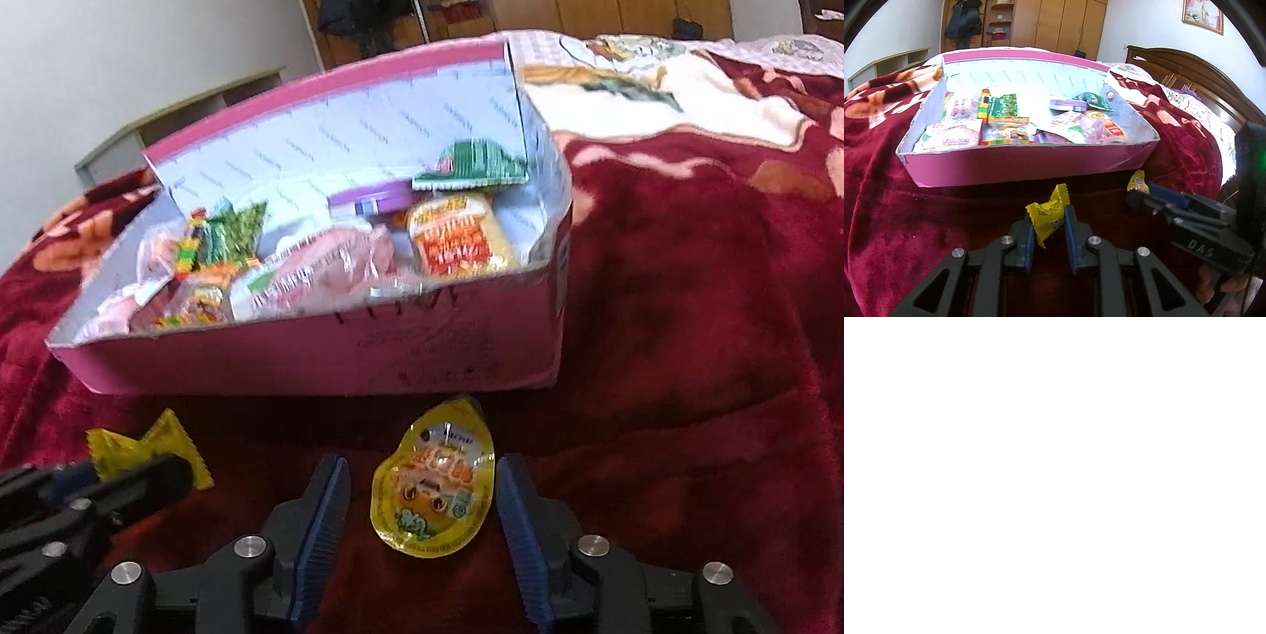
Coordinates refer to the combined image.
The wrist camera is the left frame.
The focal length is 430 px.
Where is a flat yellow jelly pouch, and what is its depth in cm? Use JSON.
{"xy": [431, 492], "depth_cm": 12.1}
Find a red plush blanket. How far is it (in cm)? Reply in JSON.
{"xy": [737, 339], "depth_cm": 11.7}
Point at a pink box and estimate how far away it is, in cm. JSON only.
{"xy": [319, 367], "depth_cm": 14.9}
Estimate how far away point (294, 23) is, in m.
2.425
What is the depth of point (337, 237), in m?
0.168
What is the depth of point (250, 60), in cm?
205.9
